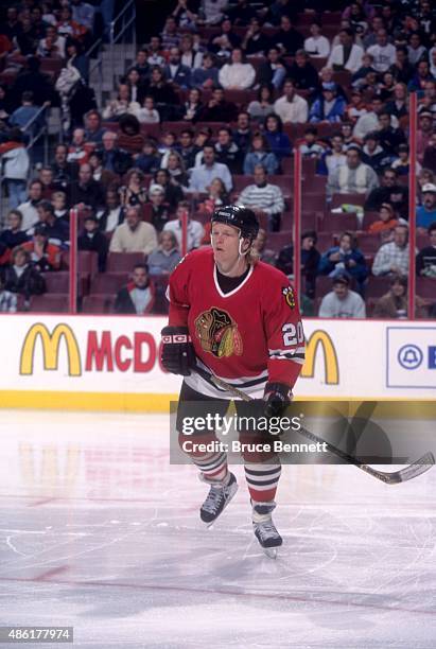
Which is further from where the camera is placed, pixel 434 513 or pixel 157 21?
pixel 157 21

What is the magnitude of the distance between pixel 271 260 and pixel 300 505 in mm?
5963

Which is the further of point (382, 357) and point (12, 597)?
point (382, 357)

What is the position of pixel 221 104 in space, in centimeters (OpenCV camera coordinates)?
(3, -213, 1976)

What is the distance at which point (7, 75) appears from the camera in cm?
2242

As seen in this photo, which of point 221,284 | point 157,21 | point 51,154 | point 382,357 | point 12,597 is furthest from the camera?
point 157,21

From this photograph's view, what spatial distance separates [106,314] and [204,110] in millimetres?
4224

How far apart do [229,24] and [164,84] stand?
1.63m

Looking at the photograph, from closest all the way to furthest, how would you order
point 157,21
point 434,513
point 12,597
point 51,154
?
point 12,597
point 434,513
point 51,154
point 157,21

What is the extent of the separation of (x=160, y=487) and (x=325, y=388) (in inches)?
190

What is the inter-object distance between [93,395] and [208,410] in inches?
298

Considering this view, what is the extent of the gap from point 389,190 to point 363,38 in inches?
200

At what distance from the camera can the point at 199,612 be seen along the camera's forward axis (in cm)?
671

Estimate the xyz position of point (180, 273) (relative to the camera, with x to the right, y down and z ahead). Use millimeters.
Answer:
(-154, -214, 8478)

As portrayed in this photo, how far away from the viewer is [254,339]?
8186 millimetres

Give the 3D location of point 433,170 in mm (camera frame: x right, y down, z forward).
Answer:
(1659, -1189, 15719)

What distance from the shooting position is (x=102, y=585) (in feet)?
23.9

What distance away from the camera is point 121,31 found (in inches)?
925

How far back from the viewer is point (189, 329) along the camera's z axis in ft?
28.1

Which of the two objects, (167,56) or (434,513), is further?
(167,56)

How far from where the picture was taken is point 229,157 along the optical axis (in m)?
17.9

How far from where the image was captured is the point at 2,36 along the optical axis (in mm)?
23280

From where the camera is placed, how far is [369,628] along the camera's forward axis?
21.1 ft
